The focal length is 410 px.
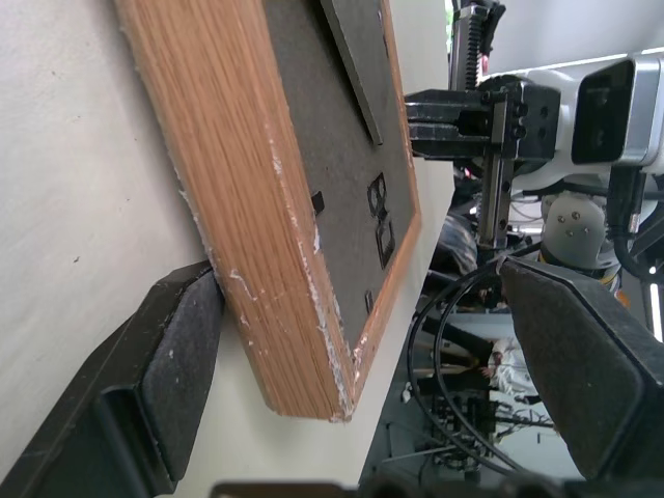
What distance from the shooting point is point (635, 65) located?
6.82 inches

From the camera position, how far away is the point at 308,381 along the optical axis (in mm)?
107

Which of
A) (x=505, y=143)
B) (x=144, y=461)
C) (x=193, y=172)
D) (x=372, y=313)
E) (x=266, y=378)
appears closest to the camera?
(x=144, y=461)

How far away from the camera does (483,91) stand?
0.224m

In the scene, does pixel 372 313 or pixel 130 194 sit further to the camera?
pixel 372 313

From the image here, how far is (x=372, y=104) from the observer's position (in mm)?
154

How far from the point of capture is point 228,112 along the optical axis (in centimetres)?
8.1

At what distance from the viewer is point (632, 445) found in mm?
62

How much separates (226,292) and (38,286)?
0.121 feet

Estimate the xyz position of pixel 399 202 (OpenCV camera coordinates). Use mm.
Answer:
(33, -23, 193)

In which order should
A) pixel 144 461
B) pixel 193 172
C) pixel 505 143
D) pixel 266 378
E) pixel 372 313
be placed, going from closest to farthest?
1. pixel 144 461
2. pixel 193 172
3. pixel 266 378
4. pixel 372 313
5. pixel 505 143

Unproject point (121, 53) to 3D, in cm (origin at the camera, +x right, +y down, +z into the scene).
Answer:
(-4.5, -4.2, 8.7)

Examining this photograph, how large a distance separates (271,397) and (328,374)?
2.1cm

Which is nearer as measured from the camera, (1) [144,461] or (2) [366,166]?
(1) [144,461]

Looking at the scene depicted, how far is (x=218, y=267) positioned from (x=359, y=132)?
79mm

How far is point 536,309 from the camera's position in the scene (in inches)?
3.41

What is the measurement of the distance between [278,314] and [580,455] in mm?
66

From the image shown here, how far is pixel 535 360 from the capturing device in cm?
8.6

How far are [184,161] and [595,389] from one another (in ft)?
0.289

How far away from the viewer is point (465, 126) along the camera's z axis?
228mm

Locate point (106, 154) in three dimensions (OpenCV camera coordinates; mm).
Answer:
(-47, -20, 84)

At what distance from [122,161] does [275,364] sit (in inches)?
2.37
